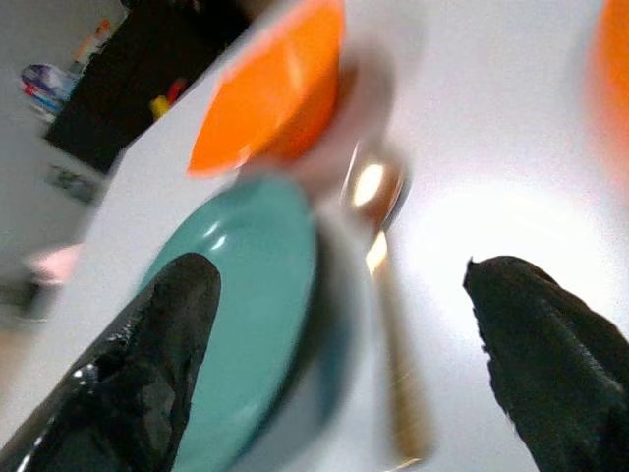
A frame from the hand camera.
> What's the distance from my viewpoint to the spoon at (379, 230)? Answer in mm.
229 mm.
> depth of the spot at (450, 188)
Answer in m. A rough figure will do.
0.21 m.
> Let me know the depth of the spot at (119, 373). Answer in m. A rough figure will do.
0.06 m.
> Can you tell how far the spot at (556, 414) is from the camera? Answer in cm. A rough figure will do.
7 cm.
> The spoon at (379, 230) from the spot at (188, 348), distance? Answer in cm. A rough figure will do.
16 cm.
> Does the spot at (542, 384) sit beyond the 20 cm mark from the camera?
No.
